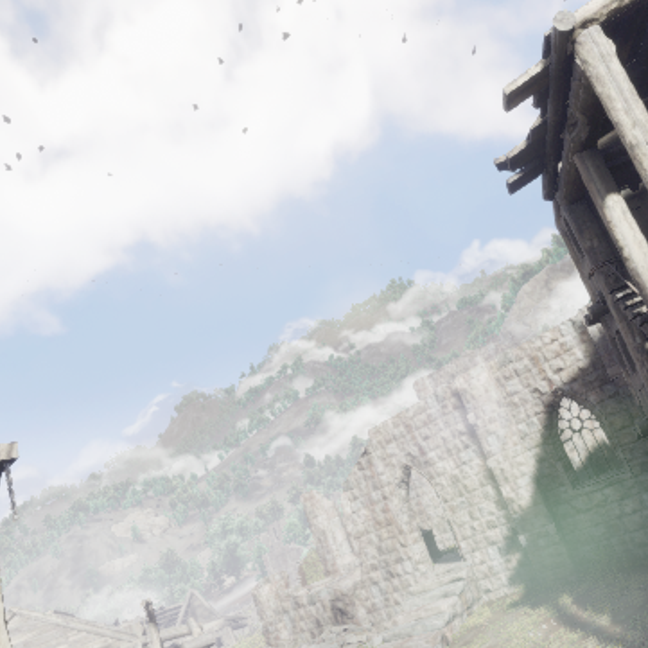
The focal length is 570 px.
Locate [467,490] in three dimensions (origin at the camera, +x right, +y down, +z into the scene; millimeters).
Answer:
(5206, 5982, 19618)

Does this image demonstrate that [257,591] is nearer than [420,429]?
No

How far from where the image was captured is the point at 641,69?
9562 mm

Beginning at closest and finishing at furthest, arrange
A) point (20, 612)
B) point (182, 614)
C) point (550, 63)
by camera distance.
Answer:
point (550, 63)
point (20, 612)
point (182, 614)

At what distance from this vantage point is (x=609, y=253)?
11.0 m

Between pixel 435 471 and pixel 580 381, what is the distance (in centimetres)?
642

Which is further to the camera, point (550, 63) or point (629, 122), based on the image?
point (550, 63)

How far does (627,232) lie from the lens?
890cm

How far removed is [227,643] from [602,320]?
46312mm

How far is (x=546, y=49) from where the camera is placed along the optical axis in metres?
8.27

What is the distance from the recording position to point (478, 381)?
19.2 meters

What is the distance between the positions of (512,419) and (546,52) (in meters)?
12.9

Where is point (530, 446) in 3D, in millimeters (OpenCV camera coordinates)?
(6932, 4083, 18106)

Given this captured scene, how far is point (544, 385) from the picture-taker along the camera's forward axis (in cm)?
1788

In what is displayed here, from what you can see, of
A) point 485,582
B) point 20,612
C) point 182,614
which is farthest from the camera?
point 182,614

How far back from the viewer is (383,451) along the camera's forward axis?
22.3m

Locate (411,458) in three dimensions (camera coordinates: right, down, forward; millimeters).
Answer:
(3470, 5174, 21328)

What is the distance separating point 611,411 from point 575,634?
652cm

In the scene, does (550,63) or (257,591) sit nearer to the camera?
(550,63)

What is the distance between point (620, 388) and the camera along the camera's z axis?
15.9 m

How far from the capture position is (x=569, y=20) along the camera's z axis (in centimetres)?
768

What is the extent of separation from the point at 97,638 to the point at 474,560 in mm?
17881

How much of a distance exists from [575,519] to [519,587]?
3.09 m
